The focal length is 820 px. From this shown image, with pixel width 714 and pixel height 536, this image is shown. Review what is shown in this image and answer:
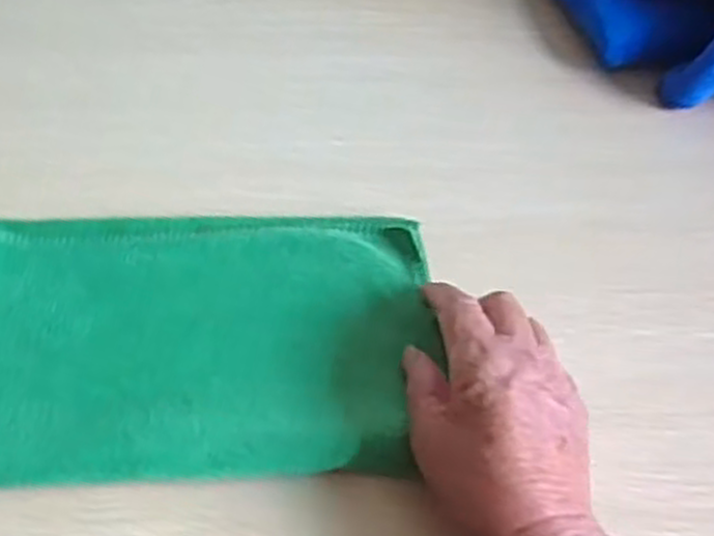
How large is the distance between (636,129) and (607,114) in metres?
0.02

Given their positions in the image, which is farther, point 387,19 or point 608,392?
point 387,19

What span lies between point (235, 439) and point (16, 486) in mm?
103

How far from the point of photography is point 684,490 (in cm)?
43.2

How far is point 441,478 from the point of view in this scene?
372 mm

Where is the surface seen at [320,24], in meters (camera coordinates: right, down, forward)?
(-0.028, -0.180, 0.608)

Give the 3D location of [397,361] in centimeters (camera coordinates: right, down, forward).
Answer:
(1.9, 4.7, 42.6)

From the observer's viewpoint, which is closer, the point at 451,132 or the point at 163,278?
the point at 163,278

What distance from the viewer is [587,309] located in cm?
49.5

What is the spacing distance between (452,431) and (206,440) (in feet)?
0.37

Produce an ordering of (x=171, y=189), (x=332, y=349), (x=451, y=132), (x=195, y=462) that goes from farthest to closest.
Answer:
(x=451, y=132), (x=171, y=189), (x=332, y=349), (x=195, y=462)

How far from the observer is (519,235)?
1.725ft

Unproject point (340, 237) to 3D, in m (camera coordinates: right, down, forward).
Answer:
(-0.010, -0.017, 0.470)

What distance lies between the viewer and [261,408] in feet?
1.31

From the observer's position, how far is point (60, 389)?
39.0 centimetres

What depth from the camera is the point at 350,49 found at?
58.9cm

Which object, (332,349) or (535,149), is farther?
(535,149)

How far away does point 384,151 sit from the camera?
1.797 feet

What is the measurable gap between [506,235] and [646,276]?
8.4 cm

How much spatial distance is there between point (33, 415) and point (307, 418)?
0.13m

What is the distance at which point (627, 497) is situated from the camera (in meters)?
0.42

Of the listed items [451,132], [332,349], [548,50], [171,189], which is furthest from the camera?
[548,50]

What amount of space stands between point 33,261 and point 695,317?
377 mm
